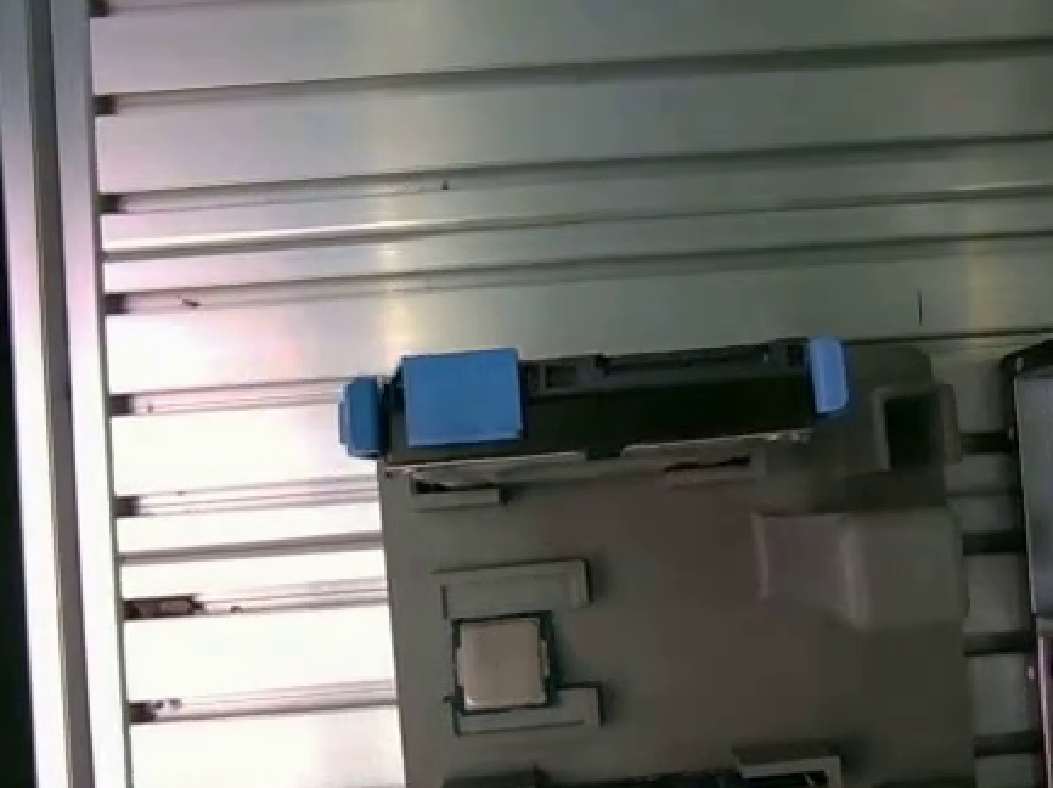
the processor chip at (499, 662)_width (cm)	3
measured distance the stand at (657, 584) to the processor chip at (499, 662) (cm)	7
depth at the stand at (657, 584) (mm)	370
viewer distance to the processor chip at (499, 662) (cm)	36
